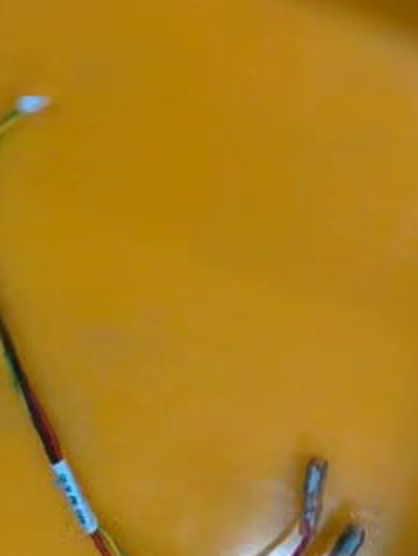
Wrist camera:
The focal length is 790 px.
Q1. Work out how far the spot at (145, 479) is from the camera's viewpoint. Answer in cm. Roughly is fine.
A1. around 23 centimetres

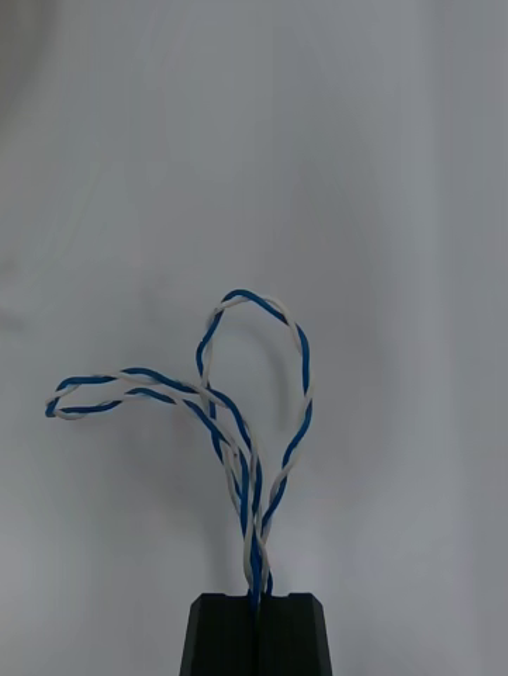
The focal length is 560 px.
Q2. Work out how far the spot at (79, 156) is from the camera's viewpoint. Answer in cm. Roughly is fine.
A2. around 11 centimetres

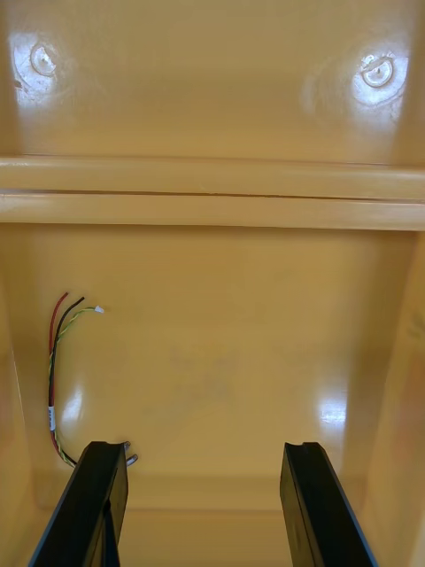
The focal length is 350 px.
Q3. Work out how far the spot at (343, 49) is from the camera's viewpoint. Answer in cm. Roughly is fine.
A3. around 21 centimetres

